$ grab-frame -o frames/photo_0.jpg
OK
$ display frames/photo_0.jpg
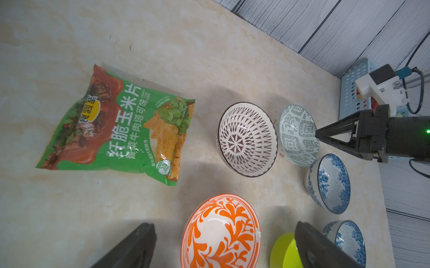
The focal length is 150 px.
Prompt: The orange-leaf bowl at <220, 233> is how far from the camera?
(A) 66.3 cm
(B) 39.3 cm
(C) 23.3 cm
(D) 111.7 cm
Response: (C) 23.3 cm

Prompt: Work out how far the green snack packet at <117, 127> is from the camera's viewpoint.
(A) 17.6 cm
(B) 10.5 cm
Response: (A) 17.6 cm

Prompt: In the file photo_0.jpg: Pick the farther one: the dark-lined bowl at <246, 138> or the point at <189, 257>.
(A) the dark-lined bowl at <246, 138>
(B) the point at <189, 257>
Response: (A) the dark-lined bowl at <246, 138>

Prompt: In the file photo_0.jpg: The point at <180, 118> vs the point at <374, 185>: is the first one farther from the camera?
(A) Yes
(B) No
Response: (B) No

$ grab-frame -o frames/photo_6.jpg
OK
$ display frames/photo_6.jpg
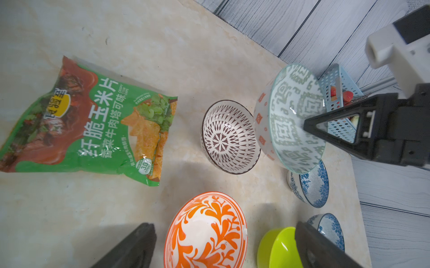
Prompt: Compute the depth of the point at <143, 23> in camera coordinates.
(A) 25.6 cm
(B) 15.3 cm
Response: (A) 25.6 cm

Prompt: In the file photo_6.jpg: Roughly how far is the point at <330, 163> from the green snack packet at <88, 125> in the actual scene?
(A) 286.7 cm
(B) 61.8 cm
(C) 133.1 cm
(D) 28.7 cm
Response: (B) 61.8 cm

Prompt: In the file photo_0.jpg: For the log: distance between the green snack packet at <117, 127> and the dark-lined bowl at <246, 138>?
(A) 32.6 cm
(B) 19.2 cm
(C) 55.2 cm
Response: (B) 19.2 cm

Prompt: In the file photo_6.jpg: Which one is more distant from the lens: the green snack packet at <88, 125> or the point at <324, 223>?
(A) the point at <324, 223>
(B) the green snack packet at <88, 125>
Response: (A) the point at <324, 223>

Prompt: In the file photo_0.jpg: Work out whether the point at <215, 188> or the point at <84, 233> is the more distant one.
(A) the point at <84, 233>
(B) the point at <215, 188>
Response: (B) the point at <215, 188>

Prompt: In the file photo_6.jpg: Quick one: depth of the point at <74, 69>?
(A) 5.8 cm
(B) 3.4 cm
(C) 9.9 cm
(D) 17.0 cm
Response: (D) 17.0 cm

